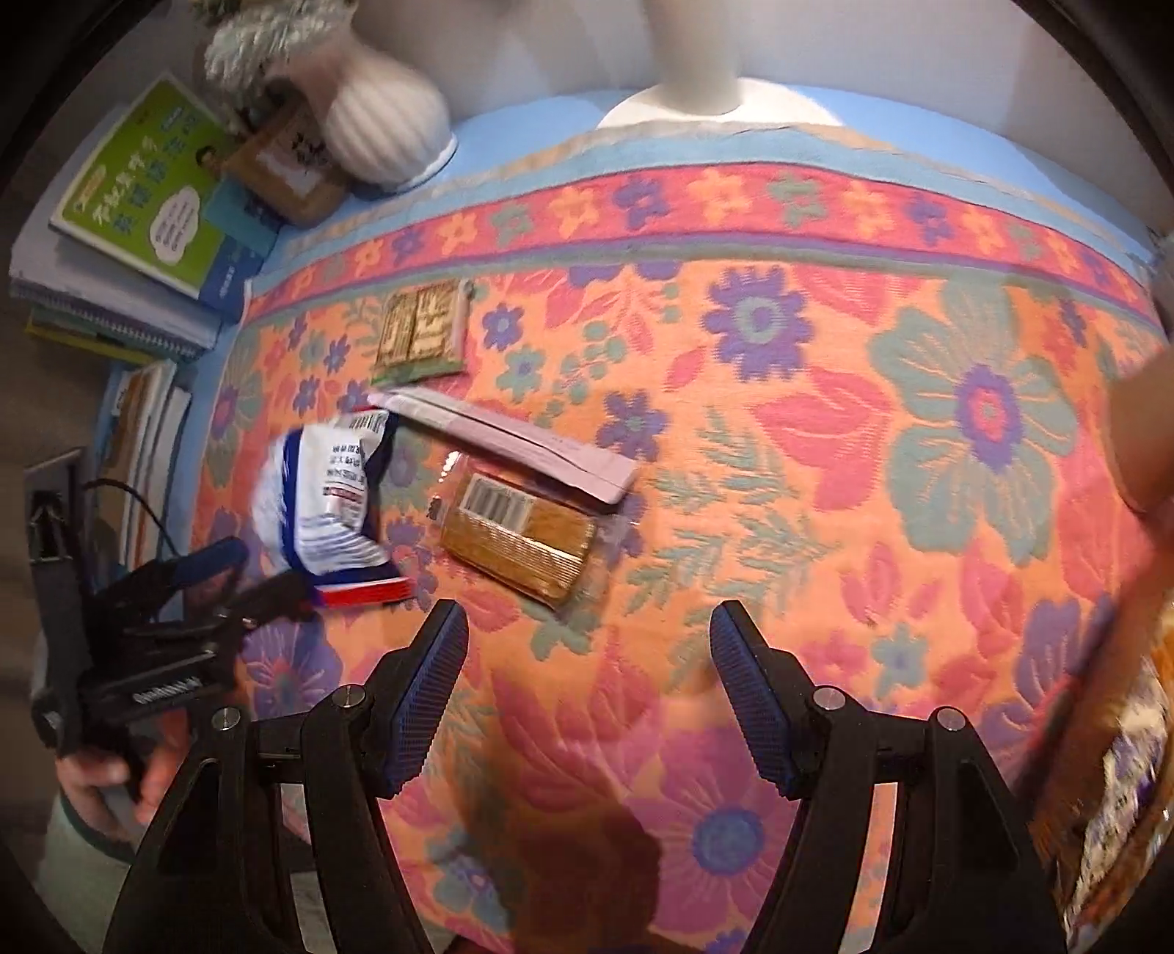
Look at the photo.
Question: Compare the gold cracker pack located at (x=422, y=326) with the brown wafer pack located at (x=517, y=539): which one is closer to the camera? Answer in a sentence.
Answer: Looking at the gold cracker pack located at (x=422, y=326) and the brown wafer pack located at (x=517, y=539), the camera sits closer to the brown wafer pack.

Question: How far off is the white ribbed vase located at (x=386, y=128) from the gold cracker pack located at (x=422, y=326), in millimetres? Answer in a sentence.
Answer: The direct distance between the gold cracker pack located at (x=422, y=326) and the white ribbed vase located at (x=386, y=128) works out to 176 millimetres.

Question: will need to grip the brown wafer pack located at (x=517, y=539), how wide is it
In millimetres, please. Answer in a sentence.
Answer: Width-wise, the brown wafer pack located at (x=517, y=539) comes in at 37 millimetres.

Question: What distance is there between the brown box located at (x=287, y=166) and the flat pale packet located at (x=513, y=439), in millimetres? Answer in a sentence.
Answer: Measured point to point, the brown box located at (x=287, y=166) and the flat pale packet located at (x=513, y=439) are 345 millimetres apart.

